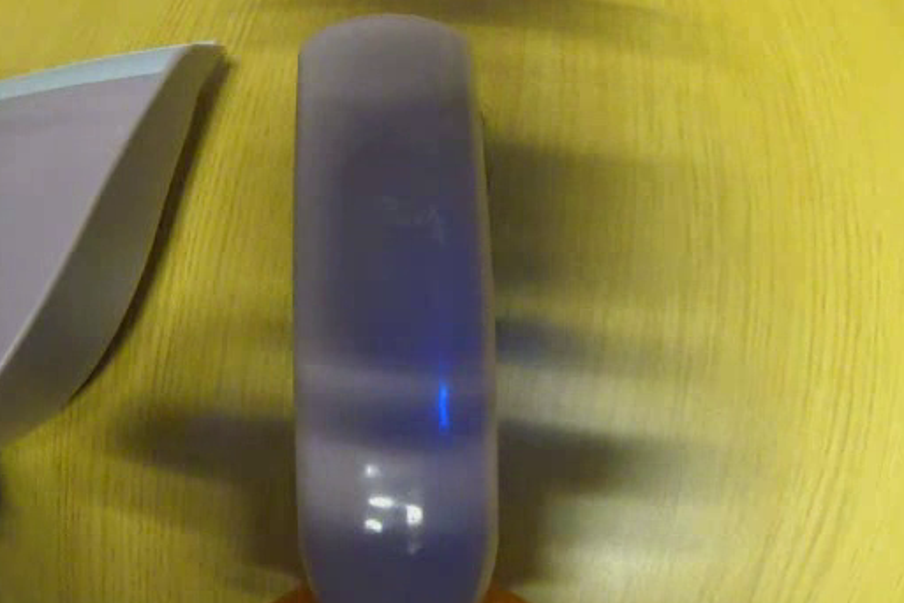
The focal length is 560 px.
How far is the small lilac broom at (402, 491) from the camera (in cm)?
9.3
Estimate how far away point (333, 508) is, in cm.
8.7
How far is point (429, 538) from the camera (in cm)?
8.5
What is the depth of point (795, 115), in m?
0.114
